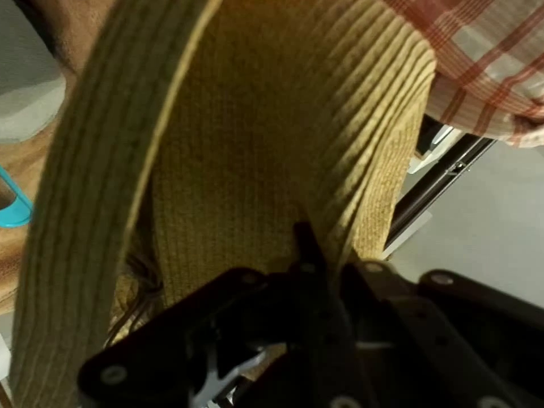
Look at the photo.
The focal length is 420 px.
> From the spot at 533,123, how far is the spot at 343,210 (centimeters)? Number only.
31.4
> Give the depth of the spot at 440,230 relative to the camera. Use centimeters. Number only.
269.8
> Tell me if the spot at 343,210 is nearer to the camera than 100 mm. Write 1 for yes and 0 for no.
0
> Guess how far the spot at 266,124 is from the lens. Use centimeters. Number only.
14.7
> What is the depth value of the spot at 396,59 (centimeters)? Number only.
12.9
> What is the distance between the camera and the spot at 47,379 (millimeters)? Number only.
138
